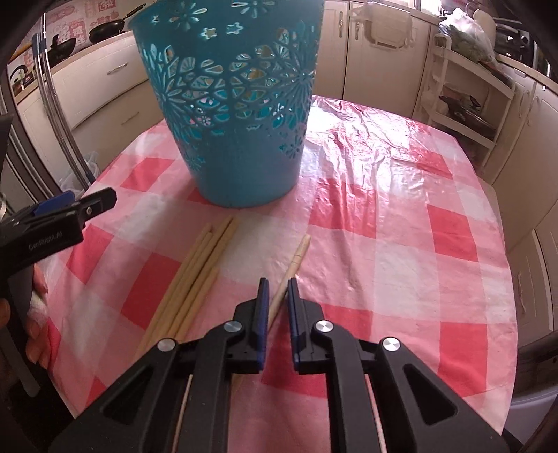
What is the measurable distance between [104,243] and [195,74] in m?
0.167

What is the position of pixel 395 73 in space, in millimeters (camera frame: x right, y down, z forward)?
(527, -725, 656)

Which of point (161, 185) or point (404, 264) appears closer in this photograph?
point (404, 264)

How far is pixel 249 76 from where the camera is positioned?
84mm

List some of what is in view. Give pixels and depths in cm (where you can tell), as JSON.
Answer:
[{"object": "tall teal cut-out basket", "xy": [237, 122], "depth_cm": 10.5}, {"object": "white shelf rack", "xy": [464, 104]}, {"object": "single chopstick", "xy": [298, 254], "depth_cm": 14.4}, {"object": "red-and-white checked tablecloth", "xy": [383, 244], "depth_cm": 14.5}]

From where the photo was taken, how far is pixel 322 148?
216 mm

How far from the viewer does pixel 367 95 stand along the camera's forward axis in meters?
0.816

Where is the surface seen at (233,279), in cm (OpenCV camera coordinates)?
(-2.9, 3.0, 13.4)

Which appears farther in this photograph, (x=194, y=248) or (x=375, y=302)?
(x=194, y=248)

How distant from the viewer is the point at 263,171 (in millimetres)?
144

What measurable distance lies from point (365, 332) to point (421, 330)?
0.041m

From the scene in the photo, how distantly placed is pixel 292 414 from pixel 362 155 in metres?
0.235

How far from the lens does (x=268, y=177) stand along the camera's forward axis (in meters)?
0.150

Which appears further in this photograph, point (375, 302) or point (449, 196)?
point (449, 196)

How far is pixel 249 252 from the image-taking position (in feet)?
0.479

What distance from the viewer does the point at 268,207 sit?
0.170 metres

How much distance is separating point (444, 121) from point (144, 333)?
988 millimetres

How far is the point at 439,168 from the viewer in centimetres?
20.0
